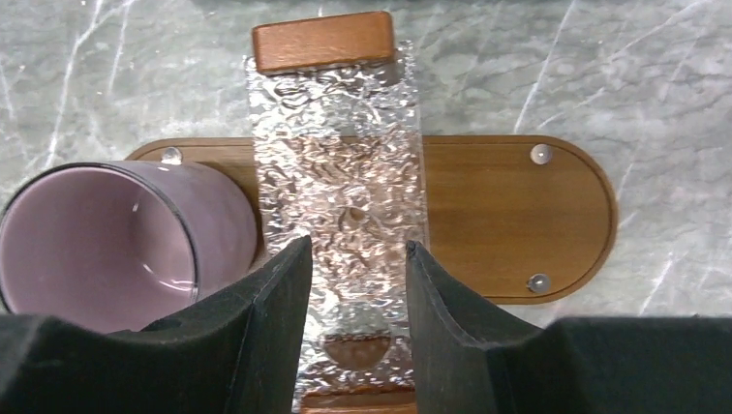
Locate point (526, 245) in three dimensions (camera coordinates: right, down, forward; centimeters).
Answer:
(9.4, 2.2, 24.6)

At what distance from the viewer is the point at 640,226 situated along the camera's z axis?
265 millimetres

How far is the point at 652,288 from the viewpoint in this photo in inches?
10.64

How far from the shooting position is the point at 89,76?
0.912 feet

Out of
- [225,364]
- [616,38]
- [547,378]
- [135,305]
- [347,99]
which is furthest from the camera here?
[616,38]

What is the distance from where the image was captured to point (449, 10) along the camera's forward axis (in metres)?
0.253

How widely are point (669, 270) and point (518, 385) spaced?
29.1 cm

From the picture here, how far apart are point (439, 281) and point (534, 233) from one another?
0.163m

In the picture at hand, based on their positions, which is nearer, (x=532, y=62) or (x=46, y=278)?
(x=46, y=278)

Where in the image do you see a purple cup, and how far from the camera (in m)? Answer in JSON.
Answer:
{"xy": [100, 247], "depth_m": 0.224}

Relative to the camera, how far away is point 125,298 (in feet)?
0.739

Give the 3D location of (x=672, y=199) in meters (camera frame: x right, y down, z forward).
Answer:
(0.194, -0.005, 0.261)

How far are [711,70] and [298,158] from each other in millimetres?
254

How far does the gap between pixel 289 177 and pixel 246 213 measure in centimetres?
5.9

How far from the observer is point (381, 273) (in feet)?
0.637

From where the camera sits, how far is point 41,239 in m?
0.190

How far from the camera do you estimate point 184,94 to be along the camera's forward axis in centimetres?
27.5

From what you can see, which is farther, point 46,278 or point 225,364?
point 46,278
